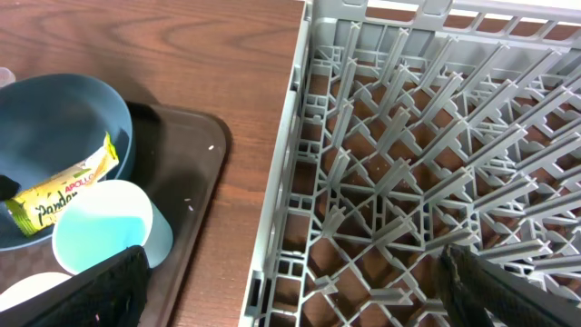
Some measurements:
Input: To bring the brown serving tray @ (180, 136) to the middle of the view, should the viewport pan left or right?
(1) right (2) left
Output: 2
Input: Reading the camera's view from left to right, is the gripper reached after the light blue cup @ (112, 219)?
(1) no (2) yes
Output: 2
